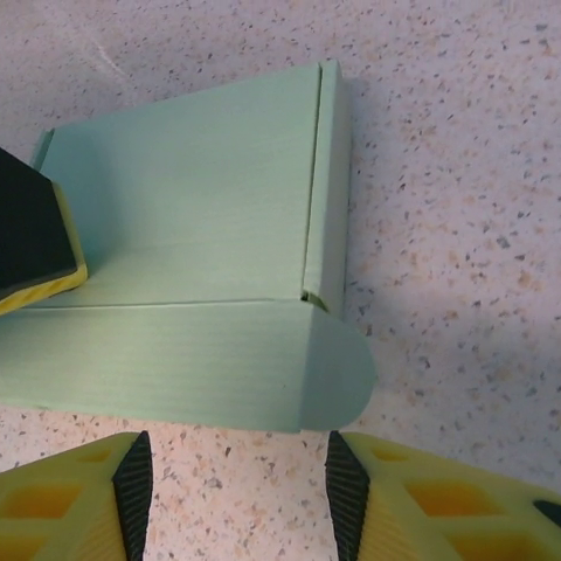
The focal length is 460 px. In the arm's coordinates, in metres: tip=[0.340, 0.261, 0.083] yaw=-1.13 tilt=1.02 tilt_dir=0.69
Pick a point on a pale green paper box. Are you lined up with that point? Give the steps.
Pale green paper box: at (208, 195)
Going straight down, the gripper lands at: (320, 487)
Gap right in the picture ≈ -0.022 m
Gap up in the picture ≈ 0.099 m
Picture right, in the arm's axes = (cos(yaw), sin(yaw)) = (cos(-1.13), sin(-1.13)) = (0.427, -0.904)
Picture up, in the arm's axes = (-sin(yaw), cos(yaw)) = (0.904, 0.427)
Move = gap right × picture right + gap up × picture up = -0.022 × (0.427, -0.904) + 0.099 × (0.904, 0.427) = (0.080, 0.062) m
Target = tip + move = (0.340, 0.261) + (0.080, 0.062) = (0.420, 0.323) m
Length of the move = √(0.080² + 0.062²) = 0.101 m
Lined up (within 0.02 m)? 0.101 ≥ 0.02, so no
